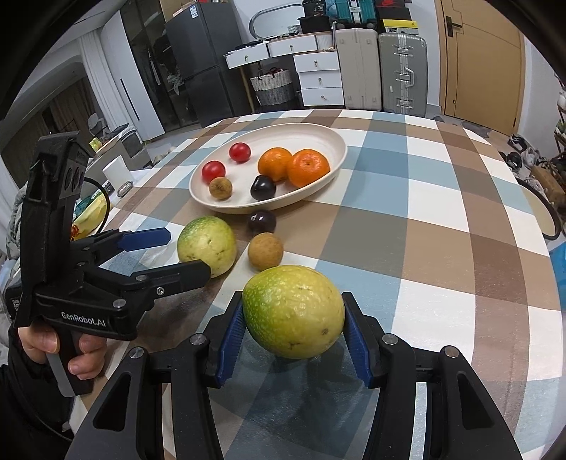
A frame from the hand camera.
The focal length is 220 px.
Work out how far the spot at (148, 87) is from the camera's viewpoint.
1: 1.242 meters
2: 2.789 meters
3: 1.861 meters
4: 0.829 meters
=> 3
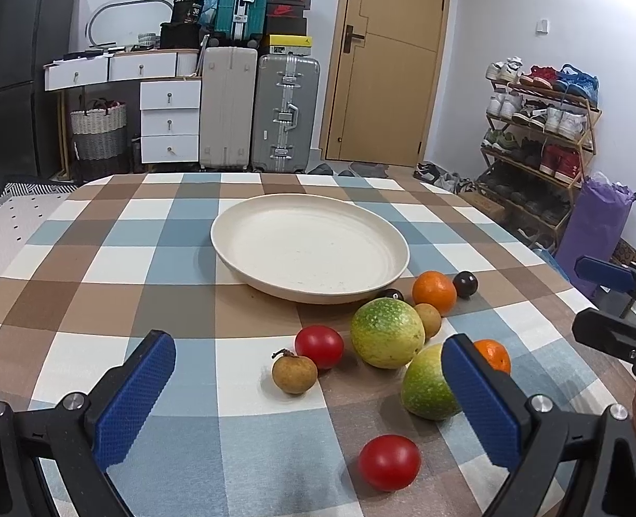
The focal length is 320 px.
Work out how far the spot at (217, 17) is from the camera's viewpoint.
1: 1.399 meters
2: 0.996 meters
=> 1
